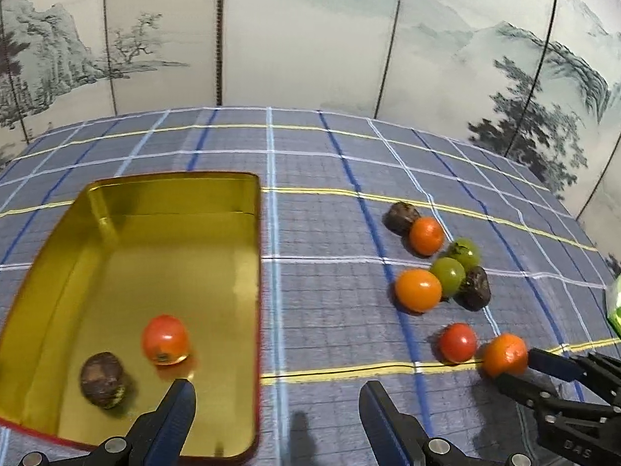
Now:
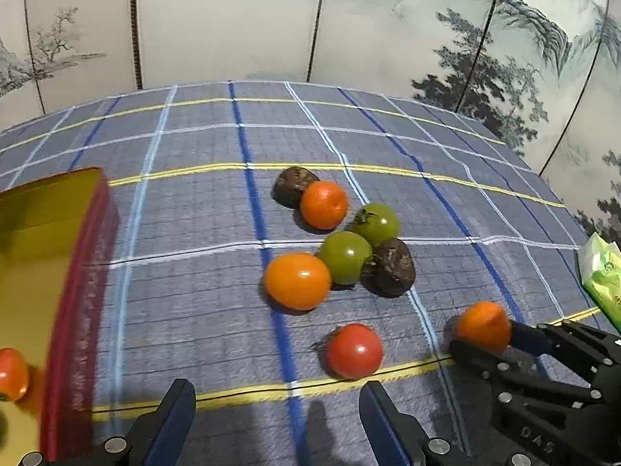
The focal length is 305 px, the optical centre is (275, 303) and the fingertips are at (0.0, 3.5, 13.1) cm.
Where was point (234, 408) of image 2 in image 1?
[381, 377]
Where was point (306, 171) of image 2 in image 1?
[412, 207]
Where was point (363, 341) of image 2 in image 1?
[466, 336]
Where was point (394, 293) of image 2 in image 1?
[477, 307]
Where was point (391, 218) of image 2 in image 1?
[474, 251]
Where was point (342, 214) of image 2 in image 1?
[440, 244]
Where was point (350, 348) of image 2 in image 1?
[458, 341]
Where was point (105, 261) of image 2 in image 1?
[259, 254]
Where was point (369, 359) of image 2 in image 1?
[469, 350]
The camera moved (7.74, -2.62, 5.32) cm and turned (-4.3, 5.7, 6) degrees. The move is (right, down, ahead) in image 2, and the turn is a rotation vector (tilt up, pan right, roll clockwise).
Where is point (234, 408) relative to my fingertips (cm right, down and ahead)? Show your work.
Same point in image 1: (381, 377)
Lens distortion: too large to triangulate
Estimated depth ≈ 15.4 cm
Right of the camera ≈ -2.2 cm
Down from the camera ≈ 5.6 cm
Offset = (right, down, depth) - fingertips = (-2.2, 5.6, 15.4) - (0.0, 3.5, 13.1) = (-2.2, 2.1, 2.3) cm
Between the fingers? no
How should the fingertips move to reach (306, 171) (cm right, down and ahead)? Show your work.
Same point in image 1: (412, 207)
Lens distortion: too large to triangulate
Estimated depth ≈ 23.5 cm
Right of the camera ≈ 2.5 cm
Down from the camera ≈ -11.0 cm
Offset = (right, down, depth) - fingertips = (2.5, -11.0, 23.5) - (0.0, 3.5, 13.1) = (2.5, -14.5, 10.4) cm
Between the fingers? no
